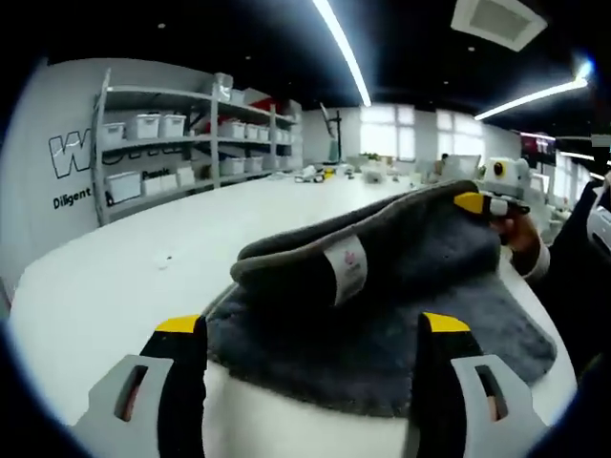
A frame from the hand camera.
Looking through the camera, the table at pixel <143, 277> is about 0.2 m away.
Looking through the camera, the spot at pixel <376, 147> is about 5.6 m away.
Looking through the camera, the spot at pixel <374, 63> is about 2.9 m away.
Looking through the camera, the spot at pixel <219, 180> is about 2.4 m away.
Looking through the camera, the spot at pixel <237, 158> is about 2.9 m away.
